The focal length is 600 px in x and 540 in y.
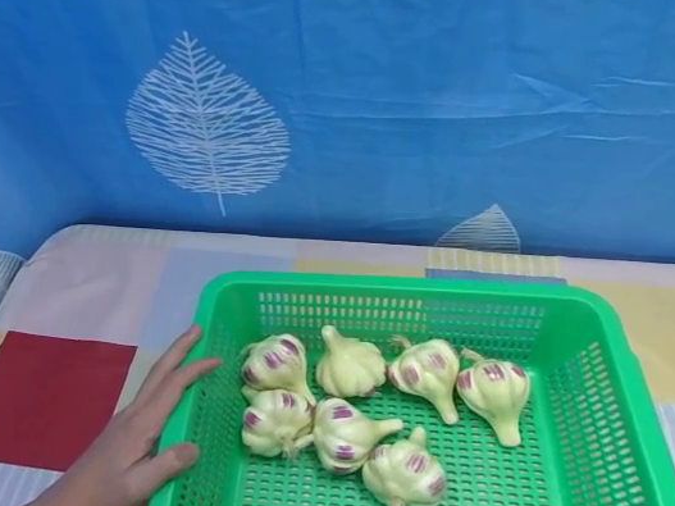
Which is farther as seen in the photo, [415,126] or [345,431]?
[415,126]

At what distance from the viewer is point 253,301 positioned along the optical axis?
21.78 inches

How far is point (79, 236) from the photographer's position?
692 mm

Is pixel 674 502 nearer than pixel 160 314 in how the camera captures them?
Yes

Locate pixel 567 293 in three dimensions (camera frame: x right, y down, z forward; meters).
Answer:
(0.197, 0.038, 0.550)

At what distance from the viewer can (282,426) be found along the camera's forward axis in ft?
1.64

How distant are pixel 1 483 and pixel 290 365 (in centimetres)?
27.8

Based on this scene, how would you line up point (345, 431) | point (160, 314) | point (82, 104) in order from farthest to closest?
point (160, 314) → point (82, 104) → point (345, 431)

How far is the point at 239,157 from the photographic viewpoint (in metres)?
0.61

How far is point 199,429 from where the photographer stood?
1.548ft

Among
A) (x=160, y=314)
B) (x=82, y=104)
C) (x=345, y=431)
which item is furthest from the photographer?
(x=160, y=314)

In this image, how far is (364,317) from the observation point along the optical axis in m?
0.57

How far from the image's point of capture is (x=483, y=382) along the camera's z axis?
1.741 ft

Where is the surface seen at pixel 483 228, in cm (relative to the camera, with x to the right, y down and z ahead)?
(16.3, -3.1, 70.3)

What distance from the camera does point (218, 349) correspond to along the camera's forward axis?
1.722ft

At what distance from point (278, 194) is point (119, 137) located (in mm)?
185

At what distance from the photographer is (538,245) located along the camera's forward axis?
0.72 meters

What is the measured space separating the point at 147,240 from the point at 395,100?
0.35m

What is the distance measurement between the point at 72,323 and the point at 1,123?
0.24 meters

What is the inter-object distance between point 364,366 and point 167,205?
0.32 metres

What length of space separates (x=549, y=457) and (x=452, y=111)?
34.0 centimetres

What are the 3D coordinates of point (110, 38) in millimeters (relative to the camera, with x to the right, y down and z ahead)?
(-194, -205, 488)

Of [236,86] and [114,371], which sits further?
[114,371]
